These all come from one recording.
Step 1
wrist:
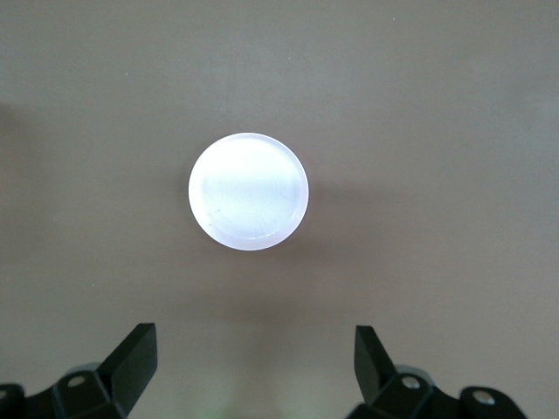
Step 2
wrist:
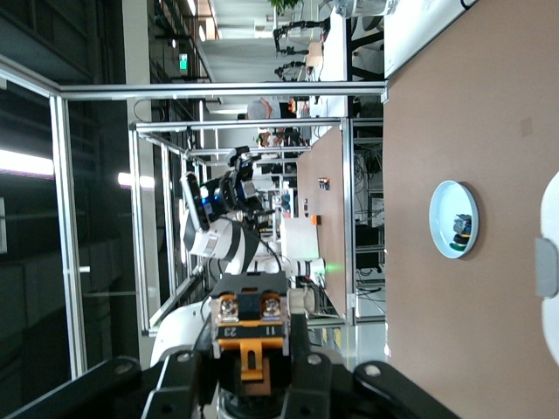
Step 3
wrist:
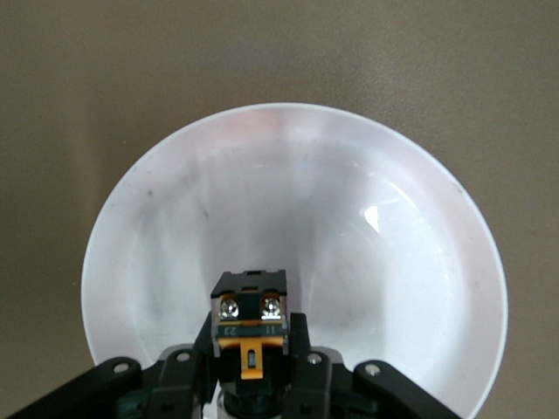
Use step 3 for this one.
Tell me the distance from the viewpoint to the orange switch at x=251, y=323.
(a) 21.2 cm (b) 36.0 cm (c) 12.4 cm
(c)
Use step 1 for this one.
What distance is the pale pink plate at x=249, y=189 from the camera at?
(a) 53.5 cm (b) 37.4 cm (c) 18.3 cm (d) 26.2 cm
(a)
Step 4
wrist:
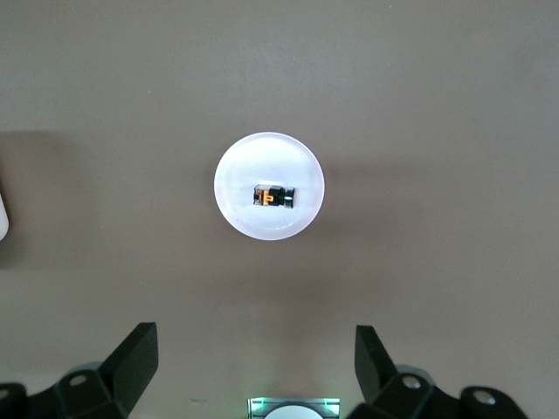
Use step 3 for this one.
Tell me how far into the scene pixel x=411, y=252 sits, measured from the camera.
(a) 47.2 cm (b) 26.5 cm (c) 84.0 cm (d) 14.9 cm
(d)
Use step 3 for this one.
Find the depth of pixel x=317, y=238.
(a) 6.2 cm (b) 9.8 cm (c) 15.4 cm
(c)
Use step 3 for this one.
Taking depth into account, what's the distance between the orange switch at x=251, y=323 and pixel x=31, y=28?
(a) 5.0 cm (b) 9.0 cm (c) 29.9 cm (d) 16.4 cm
(d)
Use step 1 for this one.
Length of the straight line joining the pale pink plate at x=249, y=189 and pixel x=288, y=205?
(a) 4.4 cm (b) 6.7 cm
(b)
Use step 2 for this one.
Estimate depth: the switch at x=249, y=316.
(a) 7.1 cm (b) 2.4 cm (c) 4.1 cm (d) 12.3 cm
(d)
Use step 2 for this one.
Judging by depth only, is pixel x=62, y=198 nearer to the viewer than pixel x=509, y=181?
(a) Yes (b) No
(b)
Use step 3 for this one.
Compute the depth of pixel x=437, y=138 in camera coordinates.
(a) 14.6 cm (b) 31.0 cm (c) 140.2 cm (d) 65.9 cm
(a)
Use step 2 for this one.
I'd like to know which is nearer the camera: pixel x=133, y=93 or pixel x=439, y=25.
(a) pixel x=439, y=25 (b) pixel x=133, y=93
(a)
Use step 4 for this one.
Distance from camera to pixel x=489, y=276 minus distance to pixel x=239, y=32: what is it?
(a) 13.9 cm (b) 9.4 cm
(b)
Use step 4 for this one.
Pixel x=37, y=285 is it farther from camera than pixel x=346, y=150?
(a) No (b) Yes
(b)
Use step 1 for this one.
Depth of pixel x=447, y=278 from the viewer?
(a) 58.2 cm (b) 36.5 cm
(a)
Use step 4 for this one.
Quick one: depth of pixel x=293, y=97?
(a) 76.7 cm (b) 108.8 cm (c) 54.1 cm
(c)
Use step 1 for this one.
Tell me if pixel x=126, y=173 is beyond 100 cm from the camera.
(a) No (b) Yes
(a)
